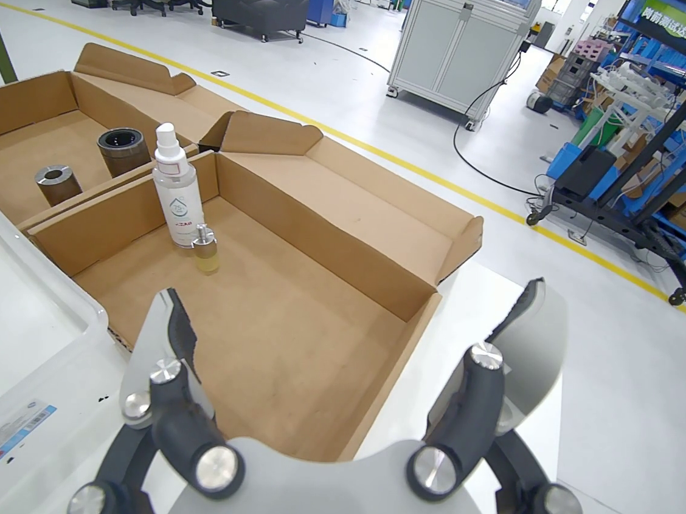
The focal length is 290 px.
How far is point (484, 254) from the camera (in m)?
1.458
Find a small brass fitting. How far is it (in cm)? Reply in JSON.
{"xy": [205, 254], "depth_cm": 31.3}
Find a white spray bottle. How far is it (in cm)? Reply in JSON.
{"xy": [177, 197], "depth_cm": 29.7}
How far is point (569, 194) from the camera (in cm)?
176.7
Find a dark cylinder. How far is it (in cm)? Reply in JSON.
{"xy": [122, 152], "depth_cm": 33.7}
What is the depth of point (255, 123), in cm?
40.7
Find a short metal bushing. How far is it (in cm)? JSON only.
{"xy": [55, 183], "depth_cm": 30.9}
